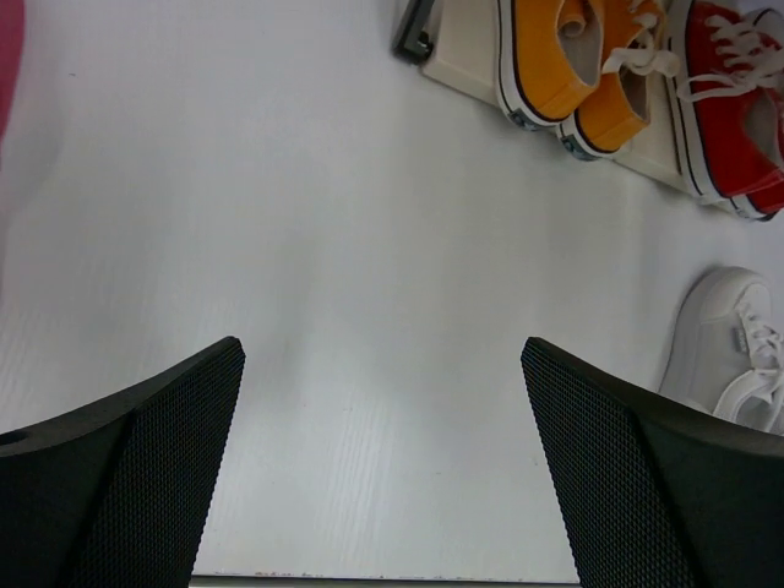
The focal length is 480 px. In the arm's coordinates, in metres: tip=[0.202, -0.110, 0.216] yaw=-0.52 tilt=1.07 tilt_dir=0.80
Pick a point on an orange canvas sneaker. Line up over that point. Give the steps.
Orange canvas sneaker: at (548, 37)
Spot straight below the gripper: (259, 360)
Error right in the picture ≈ 0.186 m
Error up in the picture ≈ 0.241 m
Picture right, in the arm's axes = (cos(yaw), sin(yaw)) = (cos(-0.52), sin(-0.52)) = (0.868, -0.497)
Picture up, in the arm's axes = (-sin(yaw), cos(yaw)) = (0.497, 0.868)
Move = error right × picture right + error up × picture up = 0.186 × (0.868, -0.497) + 0.241 × (0.497, 0.868) = (0.281, 0.117) m
New position = tip + move = (0.202, -0.110) + (0.281, 0.117) = (0.483, 0.007) m
Length of the move = √(0.281² + 0.117²) = 0.304 m
Lined up already (within 0.02 m)? 0.304 ≥ 0.02, so no
